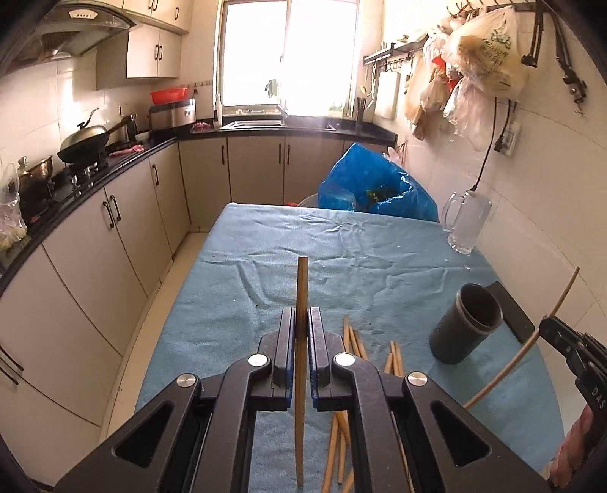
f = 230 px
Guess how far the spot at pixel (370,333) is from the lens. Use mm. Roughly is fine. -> Around 320 mm.
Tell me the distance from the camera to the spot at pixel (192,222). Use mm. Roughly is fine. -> Around 1678 mm.
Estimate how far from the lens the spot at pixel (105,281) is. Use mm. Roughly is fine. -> Around 733 mm.
